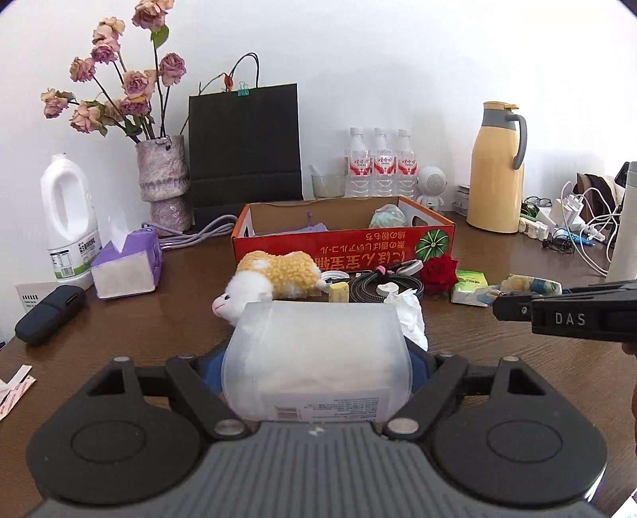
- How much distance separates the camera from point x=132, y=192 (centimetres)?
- Roughly 67.5 centimetres.
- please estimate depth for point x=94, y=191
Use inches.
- It's roughly 25.8 inches from the lens.
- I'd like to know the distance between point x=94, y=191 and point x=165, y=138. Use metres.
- Just about 0.332 metres.
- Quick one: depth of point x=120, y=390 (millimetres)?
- 78 millimetres, roughly.
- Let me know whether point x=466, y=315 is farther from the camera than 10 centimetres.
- yes
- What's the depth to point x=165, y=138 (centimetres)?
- I'd estimate 54.7 centimetres.
